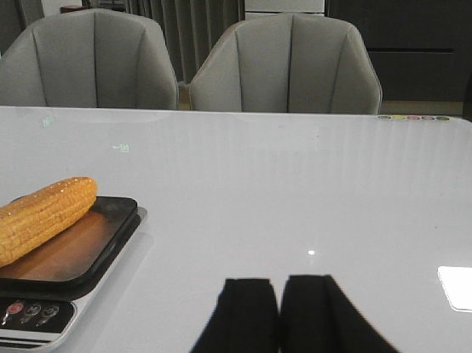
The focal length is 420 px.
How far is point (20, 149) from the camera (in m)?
0.690
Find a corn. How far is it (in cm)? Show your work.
Position in the image: (42, 214)
Endpoints: (29, 195), (54, 235)
Apparent span = sqrt((54 - 29)^2 + (235 - 195)^2) = 47 px
True span: about 4.2 cm
Distance from the camera = focal length * true span / apparent span = 420 * 4.2 / 47 = 37.5 cm
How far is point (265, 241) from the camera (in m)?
0.456
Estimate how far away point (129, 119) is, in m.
0.830
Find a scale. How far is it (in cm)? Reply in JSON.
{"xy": [47, 288], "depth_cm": 34.0}
